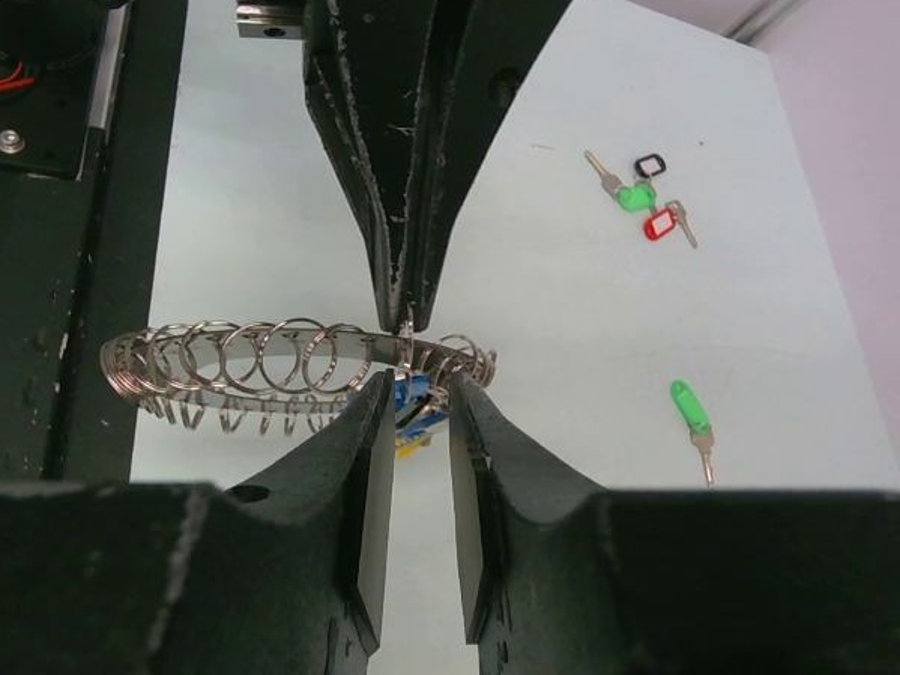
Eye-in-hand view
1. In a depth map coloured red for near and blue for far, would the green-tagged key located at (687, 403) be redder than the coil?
No.
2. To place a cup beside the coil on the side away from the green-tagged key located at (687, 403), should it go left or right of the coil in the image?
Left.
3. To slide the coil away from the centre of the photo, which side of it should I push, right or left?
Right.
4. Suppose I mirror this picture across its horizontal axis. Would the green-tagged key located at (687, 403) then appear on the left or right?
Right.
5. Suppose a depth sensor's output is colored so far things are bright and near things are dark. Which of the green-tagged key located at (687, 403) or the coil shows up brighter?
The green-tagged key.
